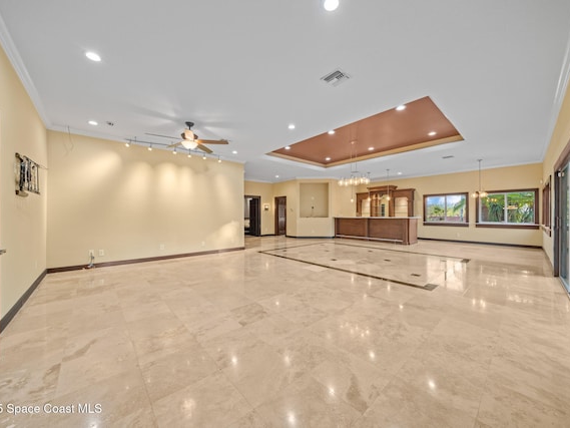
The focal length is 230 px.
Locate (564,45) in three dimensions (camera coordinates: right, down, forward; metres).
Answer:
(3.06, -1.84, 2.50)

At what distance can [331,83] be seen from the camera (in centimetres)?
323

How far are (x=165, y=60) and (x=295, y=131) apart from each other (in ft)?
9.40

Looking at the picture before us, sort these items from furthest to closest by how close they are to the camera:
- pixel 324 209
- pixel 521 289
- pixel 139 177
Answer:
pixel 324 209 → pixel 139 177 → pixel 521 289

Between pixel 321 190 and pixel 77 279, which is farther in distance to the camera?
pixel 321 190

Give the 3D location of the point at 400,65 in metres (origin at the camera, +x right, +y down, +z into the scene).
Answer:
(1.42, -1.83, 2.83)

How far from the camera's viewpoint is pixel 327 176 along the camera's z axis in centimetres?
1076

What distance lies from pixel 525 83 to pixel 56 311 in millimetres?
7112

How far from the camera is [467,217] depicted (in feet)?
30.4

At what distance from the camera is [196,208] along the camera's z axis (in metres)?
6.84

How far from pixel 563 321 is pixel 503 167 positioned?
26.3 ft

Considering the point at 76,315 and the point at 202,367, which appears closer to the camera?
the point at 202,367

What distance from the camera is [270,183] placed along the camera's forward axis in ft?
40.8

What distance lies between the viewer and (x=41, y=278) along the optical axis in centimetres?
432

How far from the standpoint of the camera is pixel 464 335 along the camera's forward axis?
91.9 inches

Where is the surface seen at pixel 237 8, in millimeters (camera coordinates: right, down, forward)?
(-423, -1855, 2084)

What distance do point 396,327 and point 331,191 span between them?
9.00m

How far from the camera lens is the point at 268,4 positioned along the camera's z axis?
6.69 feet

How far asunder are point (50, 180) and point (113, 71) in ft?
11.1

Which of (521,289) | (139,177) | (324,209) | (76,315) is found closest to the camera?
(76,315)

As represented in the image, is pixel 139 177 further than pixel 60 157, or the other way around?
pixel 139 177

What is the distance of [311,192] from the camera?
38.7 ft

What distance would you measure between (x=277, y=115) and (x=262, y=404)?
4.19 meters
